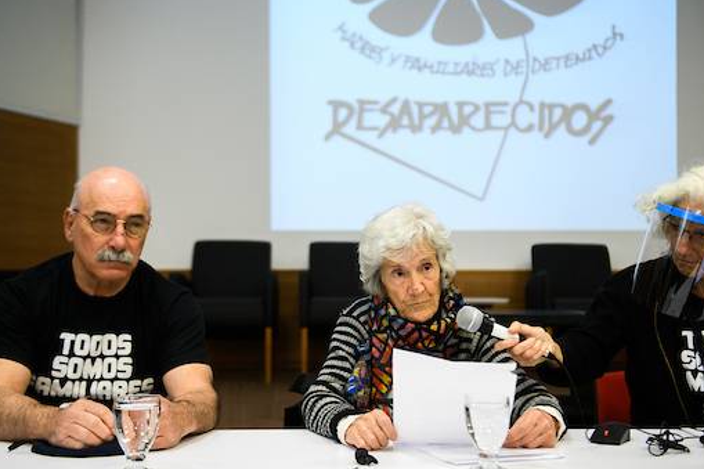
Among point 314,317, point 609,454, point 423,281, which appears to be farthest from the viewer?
point 314,317

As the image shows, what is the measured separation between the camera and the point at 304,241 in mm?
6125

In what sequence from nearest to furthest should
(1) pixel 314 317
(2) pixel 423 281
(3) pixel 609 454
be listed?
1. (3) pixel 609 454
2. (2) pixel 423 281
3. (1) pixel 314 317

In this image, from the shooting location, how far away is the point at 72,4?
20.2ft

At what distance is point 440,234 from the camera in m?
2.03

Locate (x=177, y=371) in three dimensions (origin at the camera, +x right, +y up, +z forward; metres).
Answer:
(-0.46, -0.36, 2.01)

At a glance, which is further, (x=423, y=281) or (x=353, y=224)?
(x=353, y=224)

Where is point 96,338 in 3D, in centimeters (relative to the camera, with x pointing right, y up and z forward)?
(-68, -27, 204)

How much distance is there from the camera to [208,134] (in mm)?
6206

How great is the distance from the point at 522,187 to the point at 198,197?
258cm

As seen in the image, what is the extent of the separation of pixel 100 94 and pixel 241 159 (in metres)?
1.26

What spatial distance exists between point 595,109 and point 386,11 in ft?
5.93

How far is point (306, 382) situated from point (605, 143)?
14.2 ft

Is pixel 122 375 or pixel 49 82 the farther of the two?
pixel 49 82

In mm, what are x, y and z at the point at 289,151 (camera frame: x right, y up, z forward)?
(-489, 653, 6022)

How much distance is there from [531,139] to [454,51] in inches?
36.0

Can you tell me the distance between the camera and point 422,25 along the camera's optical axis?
6.03 metres

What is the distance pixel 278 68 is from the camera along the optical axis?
6.07m

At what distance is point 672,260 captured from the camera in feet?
6.31

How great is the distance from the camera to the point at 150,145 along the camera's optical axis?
6.21m

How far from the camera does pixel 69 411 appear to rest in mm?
1593

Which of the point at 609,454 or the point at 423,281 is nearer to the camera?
the point at 609,454

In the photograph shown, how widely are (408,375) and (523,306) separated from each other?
467 centimetres
